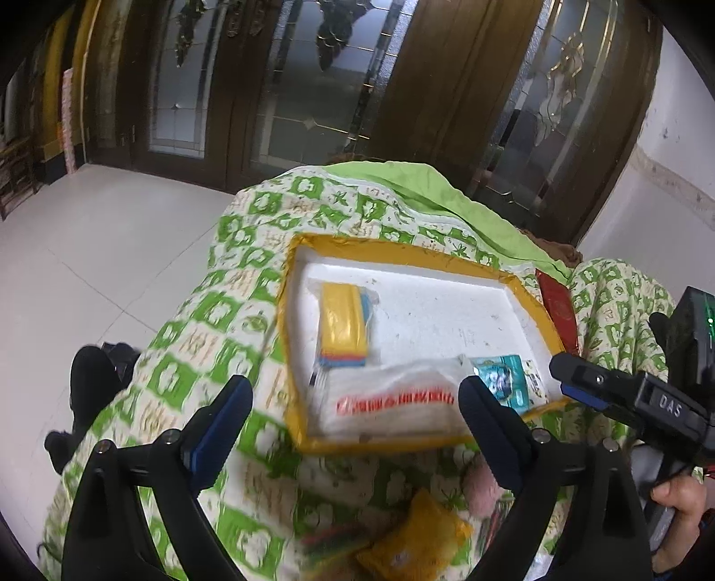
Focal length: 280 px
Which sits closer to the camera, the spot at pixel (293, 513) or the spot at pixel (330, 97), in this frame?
The spot at pixel (293, 513).
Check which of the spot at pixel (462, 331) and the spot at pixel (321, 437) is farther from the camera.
The spot at pixel (462, 331).
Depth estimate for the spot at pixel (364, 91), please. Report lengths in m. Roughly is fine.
0.80 metres.
